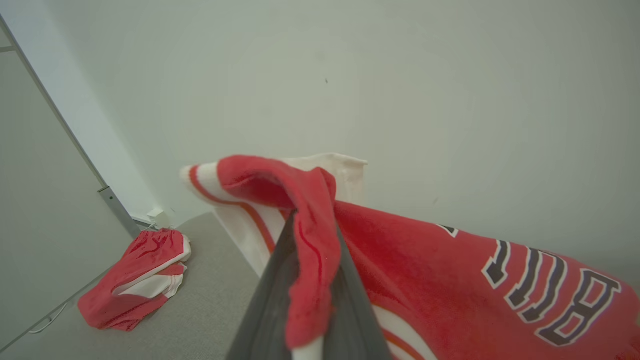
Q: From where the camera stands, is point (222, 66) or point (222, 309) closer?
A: Point (222, 309)
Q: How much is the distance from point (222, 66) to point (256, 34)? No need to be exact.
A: Approx. 13 cm
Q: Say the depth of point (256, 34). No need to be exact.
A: Approx. 48 cm
